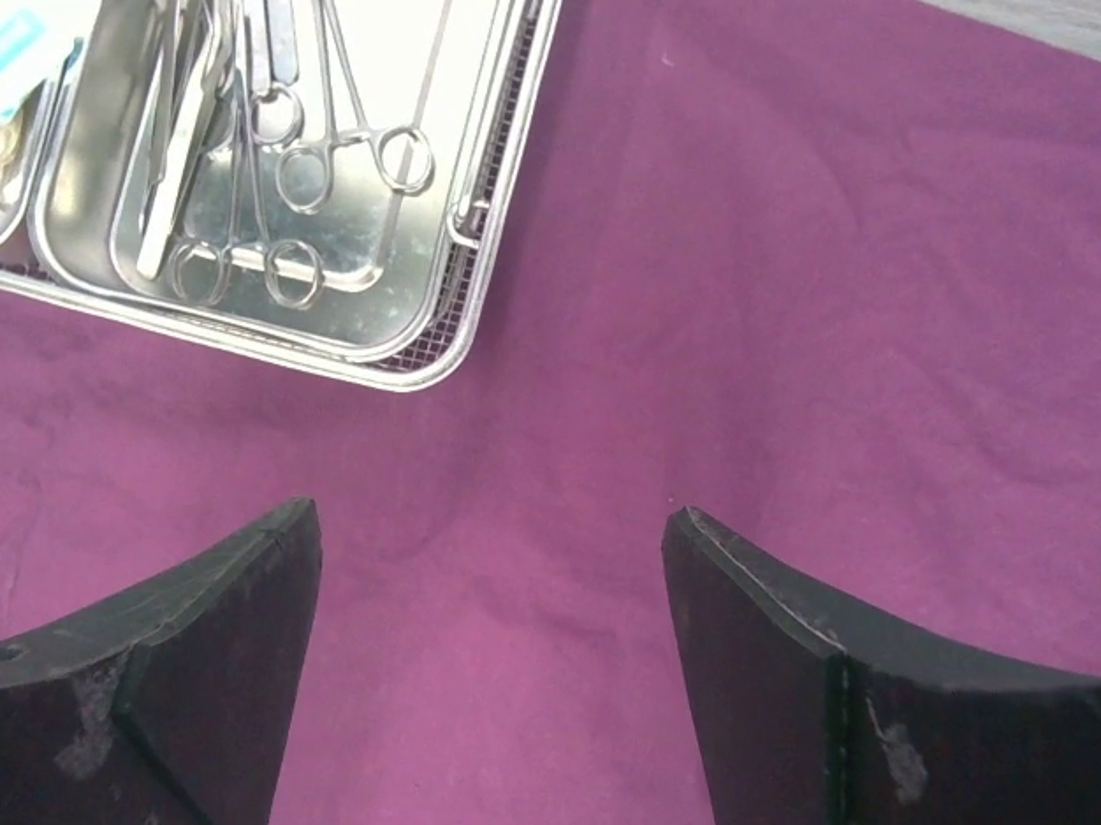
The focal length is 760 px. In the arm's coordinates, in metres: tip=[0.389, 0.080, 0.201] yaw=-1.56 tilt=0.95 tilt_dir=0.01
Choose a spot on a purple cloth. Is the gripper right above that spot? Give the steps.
Purple cloth: pixel (873, 308)
Where the gripper would land: (497, 503)
Gap right in the picture ≈ 0.165 m
Gap up in the picture ≈ 0.083 m
Picture right, in the arm's axes = (cos(yaw), sin(yaw)) = (cos(-1.56), sin(-1.56)) = (0.011, -1.000)
Picture up, in the arm's axes = (-sin(yaw), cos(yaw)) = (1.000, 0.011)
Move = gap right × picture right + gap up × picture up = 0.165 × (0.011, -1.000) + 0.083 × (1.000, 0.011) = (0.085, -0.164) m
Goal = tip + move = (0.389, 0.080) + (0.085, -0.164) = (0.474, -0.084) m
Length of the move = √(0.085² + (-0.164)²) = 0.185 m
Lined up (within 0.02 m)? 0.185 ≥ 0.02, so no
